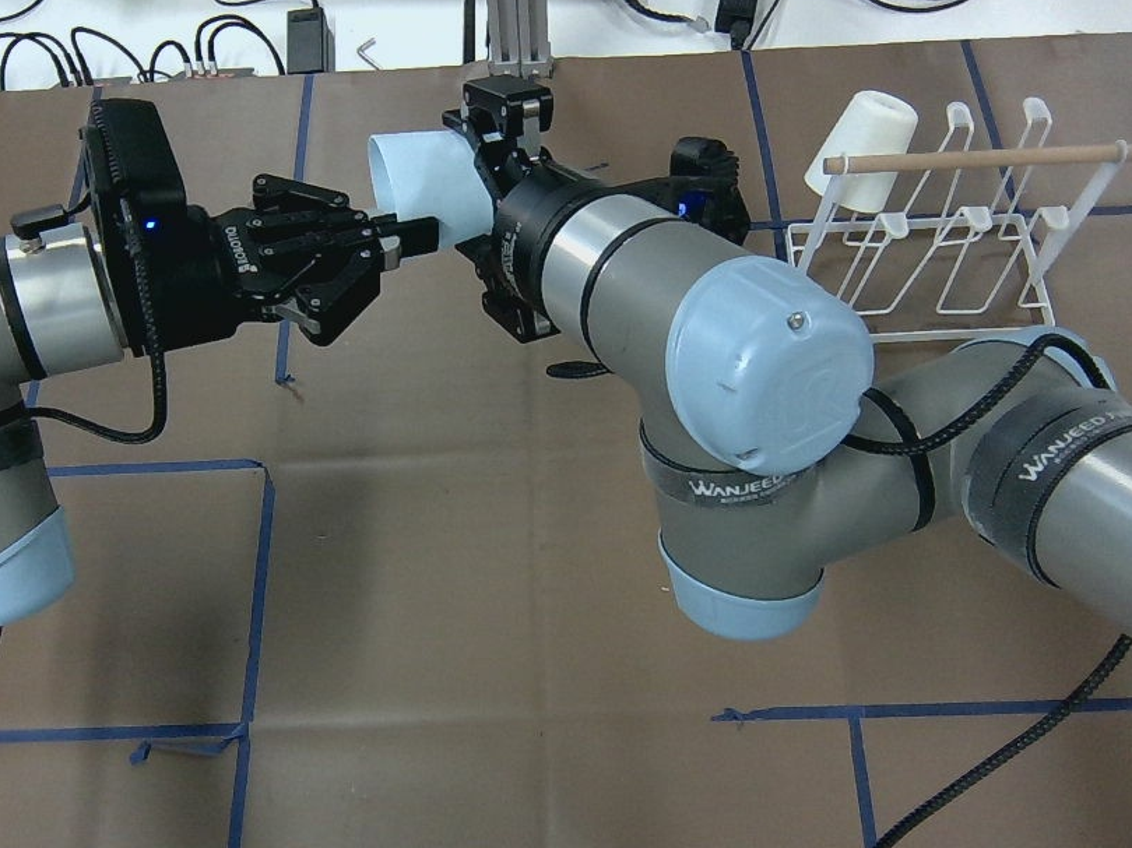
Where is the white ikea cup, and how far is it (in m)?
(874, 123), 0.819 m
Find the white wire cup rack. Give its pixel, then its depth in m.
(970, 245), 0.949 m
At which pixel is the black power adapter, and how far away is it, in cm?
(309, 39), 120.9 cm
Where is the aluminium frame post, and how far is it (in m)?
(519, 46), 1.034 m
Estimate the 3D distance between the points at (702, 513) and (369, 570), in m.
0.47
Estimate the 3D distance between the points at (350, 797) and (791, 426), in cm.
54.0
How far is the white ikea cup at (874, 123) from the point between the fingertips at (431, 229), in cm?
44.8
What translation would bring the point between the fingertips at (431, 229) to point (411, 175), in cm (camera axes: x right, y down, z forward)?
-1.0, -2.7, -1.7
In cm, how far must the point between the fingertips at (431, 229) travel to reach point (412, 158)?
4.2
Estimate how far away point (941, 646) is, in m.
0.80
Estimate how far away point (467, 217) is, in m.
0.59
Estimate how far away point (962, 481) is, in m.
0.44
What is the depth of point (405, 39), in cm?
121.8
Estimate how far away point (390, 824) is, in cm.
75.9
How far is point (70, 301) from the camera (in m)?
0.49
